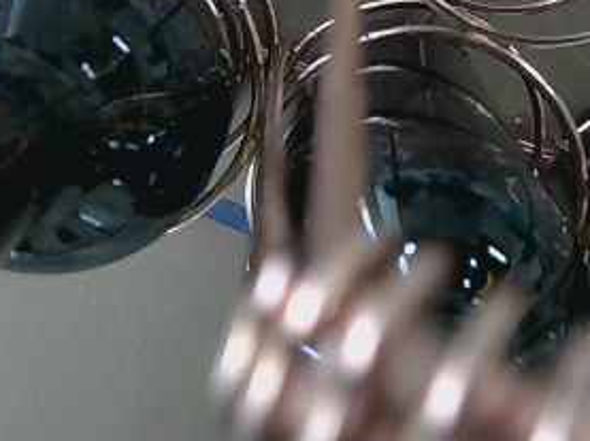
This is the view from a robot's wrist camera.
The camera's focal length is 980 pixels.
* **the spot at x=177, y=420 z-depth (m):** 0.40
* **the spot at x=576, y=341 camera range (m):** 0.19
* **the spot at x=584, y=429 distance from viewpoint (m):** 0.14
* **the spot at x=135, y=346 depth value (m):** 0.39
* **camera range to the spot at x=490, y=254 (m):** 0.18
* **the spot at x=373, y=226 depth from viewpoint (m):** 0.18
